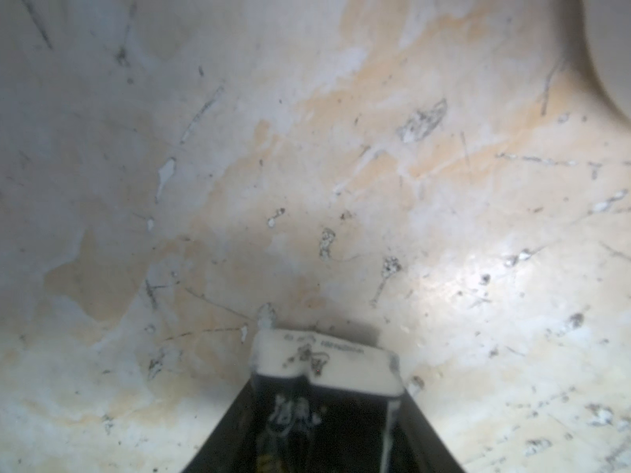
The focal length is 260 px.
depth reading for the point at <157, 280>:
9.7 cm
the point at <43, 61> observed depth:
8.4 cm
depth of the point at <443, 371>:
9.2 cm
Euclidean the point at <206, 364>–the point at <157, 280>:
3.5 cm
